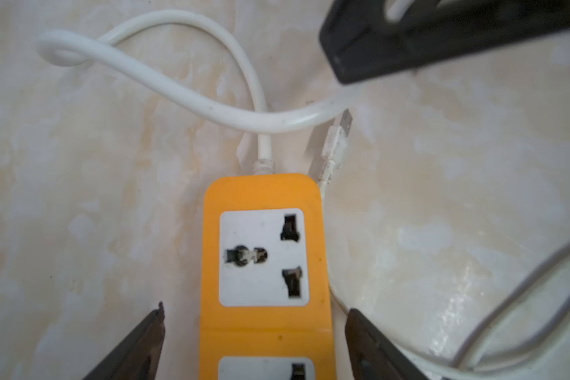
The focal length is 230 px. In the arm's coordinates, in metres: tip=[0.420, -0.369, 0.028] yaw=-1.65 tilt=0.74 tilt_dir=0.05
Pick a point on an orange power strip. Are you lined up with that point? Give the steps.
Orange power strip: at (267, 191)
Spot straight below the gripper: (256, 323)
Error right in the image ~ 0.006 m
Error up in the image ~ 0.050 m
Image right, in the arm's axes = (cos(yaw), sin(yaw)) = (cos(-1.65), sin(-1.65)) = (-0.079, -0.997)
Image up, in the arm's axes = (-sin(yaw), cos(yaw)) = (0.997, -0.079)
Move = error right * image right + error up * image up = 0.006 * (-0.079, -0.997) + 0.050 * (0.997, -0.079) = (0.049, -0.010) m
New position = tip + move = (0.420, -0.369) + (0.049, -0.010) = (0.469, -0.379) m
Distance to move = sqrt(0.049**2 + (-0.010)**2) = 0.050 m
Lined up (within 0.02 m)? 0.050 >= 0.02, so no
